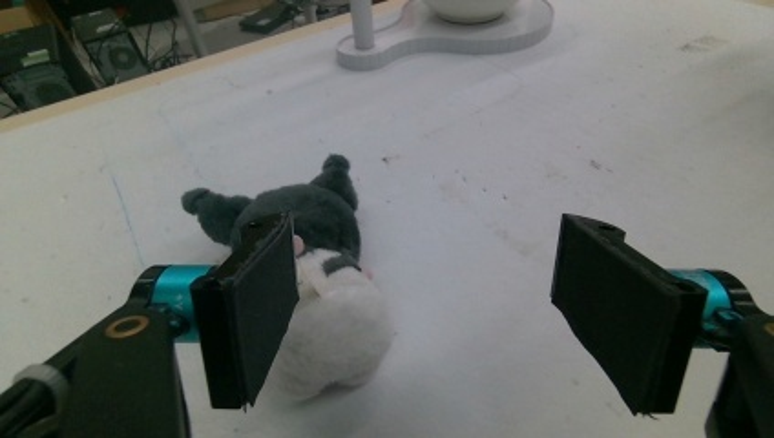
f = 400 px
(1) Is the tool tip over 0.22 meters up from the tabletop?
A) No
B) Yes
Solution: A
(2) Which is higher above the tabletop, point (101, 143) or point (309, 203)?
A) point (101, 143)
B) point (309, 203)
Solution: B
